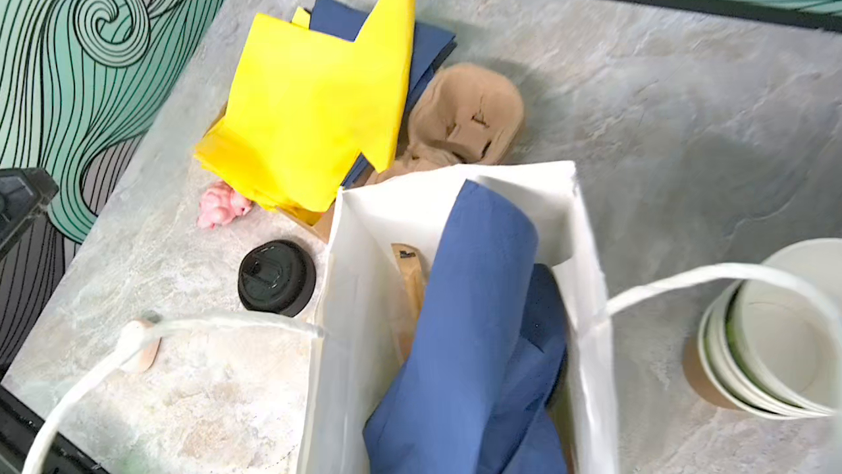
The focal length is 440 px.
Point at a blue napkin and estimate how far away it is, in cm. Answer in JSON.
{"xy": [463, 448], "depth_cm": 19.7}
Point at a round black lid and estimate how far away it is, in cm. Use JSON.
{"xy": [274, 272], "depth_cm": 49.8}
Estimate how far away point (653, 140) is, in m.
0.458
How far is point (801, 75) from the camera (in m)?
0.439
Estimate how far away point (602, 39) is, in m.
0.507
